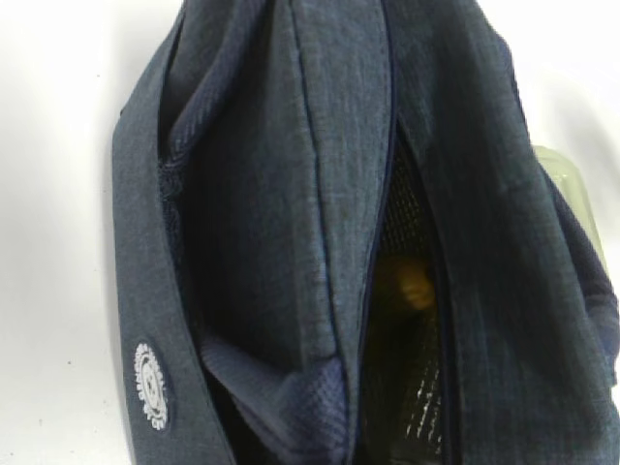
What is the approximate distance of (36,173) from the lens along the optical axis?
0.754ft

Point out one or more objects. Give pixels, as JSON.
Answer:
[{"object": "yellow pear", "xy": [417, 289]}, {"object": "lunch bag", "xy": [263, 214]}]

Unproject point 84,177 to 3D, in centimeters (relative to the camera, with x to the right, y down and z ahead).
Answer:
(-11.1, -1.9, 23.7)

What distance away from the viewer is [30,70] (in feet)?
0.782

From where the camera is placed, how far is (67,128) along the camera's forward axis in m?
0.239

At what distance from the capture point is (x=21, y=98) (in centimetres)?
23.4

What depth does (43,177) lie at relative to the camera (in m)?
0.231

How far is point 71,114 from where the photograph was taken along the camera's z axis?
0.241 metres

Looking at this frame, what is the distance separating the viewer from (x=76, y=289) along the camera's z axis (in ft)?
0.738

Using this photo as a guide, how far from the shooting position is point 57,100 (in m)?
0.240

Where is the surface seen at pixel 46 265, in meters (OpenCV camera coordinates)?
(-0.122, 0.023, 0.223)

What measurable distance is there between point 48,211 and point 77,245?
0.82 inches
